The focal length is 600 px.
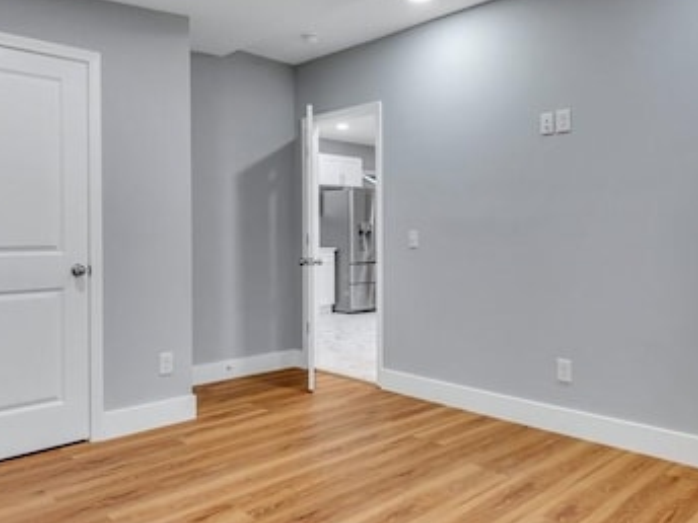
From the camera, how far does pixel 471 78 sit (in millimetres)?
3902

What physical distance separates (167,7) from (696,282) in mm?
3258

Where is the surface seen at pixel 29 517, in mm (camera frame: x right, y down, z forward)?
(-1324, 1059, 2480)

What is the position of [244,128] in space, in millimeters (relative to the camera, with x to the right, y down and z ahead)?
(-862, -1093, 4868)

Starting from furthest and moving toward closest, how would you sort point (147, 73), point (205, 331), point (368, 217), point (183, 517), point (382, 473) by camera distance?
point (368, 217) > point (205, 331) > point (147, 73) > point (382, 473) > point (183, 517)

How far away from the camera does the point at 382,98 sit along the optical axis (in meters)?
4.46

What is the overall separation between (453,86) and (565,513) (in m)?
2.66

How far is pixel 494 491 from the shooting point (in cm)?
275

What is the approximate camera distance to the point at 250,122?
4902 millimetres

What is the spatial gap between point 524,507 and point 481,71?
8.50ft

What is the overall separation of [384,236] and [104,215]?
199cm

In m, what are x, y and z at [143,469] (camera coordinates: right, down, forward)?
(-1.03, 1.03, 2.99)

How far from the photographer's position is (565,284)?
3493 mm

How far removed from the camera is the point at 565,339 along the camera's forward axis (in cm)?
350

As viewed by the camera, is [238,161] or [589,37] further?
[238,161]

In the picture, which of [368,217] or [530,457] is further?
[368,217]

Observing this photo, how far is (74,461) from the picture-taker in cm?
309

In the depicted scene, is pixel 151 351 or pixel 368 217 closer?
pixel 151 351

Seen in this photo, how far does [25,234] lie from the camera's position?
311cm

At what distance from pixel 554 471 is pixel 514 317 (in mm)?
1011

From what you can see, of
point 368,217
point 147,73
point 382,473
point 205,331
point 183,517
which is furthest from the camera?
point 368,217

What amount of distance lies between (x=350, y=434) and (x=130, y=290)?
1.54 m

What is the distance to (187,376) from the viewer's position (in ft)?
12.4
